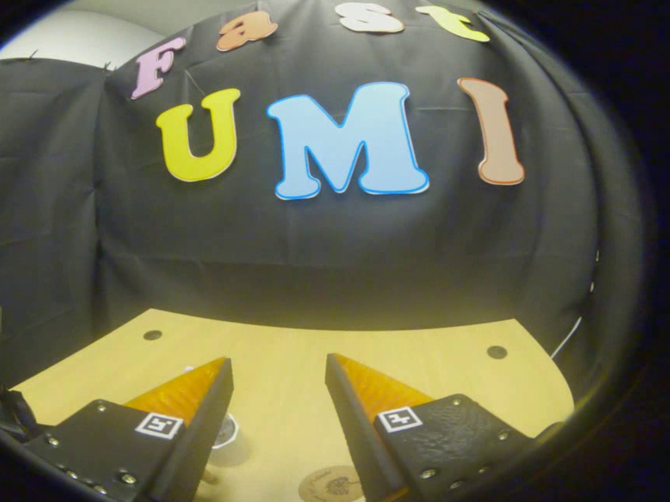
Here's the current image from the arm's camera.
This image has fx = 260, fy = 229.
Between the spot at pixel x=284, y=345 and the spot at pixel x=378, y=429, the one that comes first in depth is the spot at pixel x=378, y=429.
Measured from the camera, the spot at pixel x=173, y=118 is 55 centimeters away.
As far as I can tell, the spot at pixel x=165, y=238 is 64 centimeters from the camera.
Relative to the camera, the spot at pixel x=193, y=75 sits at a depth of 51 centimeters.
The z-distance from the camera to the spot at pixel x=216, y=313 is 69 centimeters.
